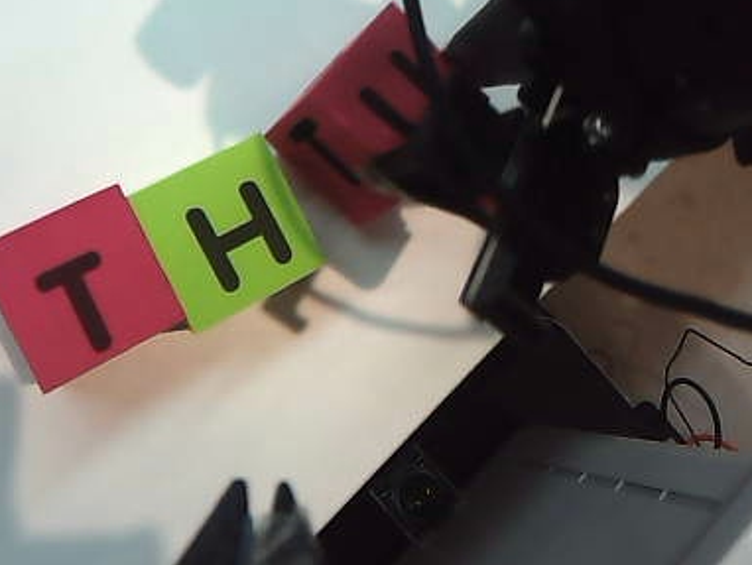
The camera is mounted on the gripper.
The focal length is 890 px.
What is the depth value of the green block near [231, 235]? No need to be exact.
12 in.

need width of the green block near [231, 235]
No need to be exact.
2 in.

